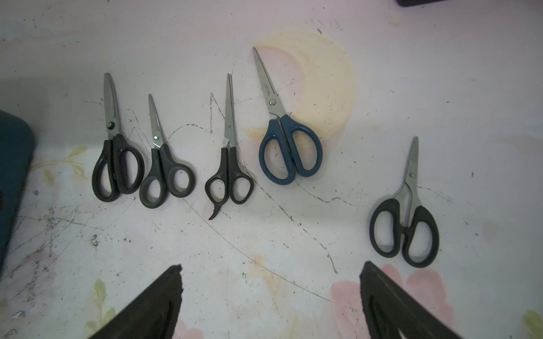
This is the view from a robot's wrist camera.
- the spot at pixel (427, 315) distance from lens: 7 cm
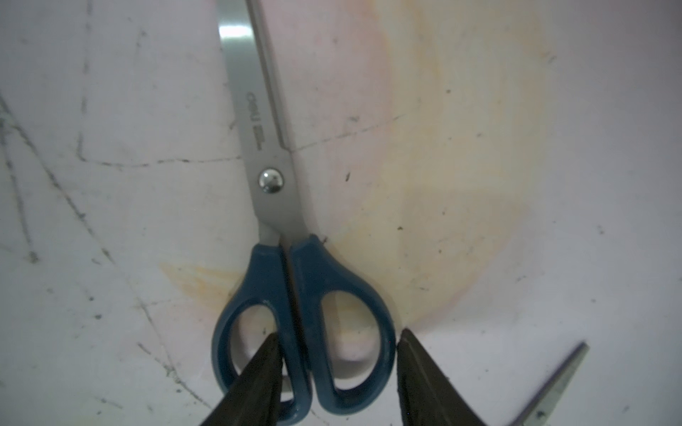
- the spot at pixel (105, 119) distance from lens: 7 cm
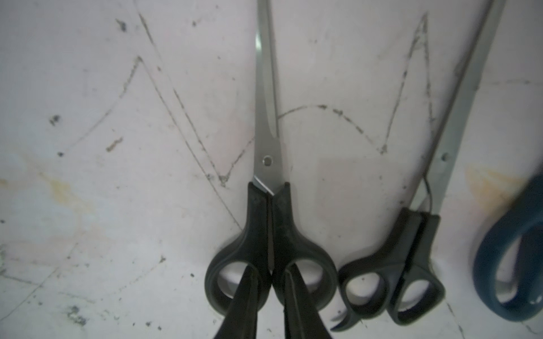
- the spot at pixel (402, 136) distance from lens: 8 cm
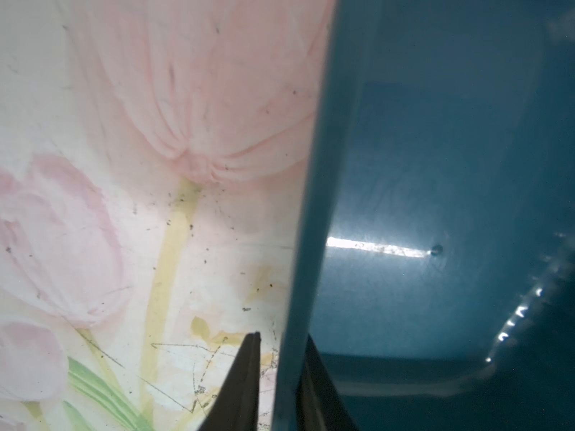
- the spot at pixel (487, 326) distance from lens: 15 cm
